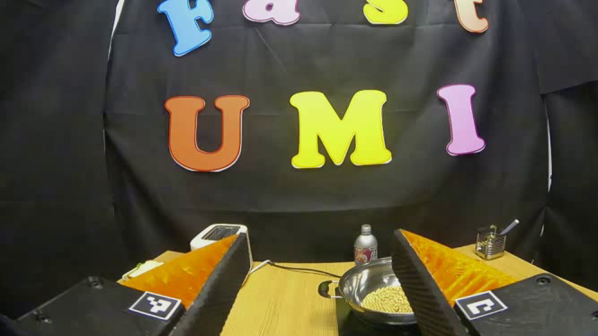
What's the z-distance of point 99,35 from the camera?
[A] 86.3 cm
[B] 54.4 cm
A
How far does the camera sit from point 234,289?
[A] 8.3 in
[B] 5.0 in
B
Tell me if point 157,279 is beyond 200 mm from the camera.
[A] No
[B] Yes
A
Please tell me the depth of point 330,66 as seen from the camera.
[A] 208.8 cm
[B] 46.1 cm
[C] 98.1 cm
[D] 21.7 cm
C
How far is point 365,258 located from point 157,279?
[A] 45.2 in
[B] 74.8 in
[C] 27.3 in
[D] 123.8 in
C
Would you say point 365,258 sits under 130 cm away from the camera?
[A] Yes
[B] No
A
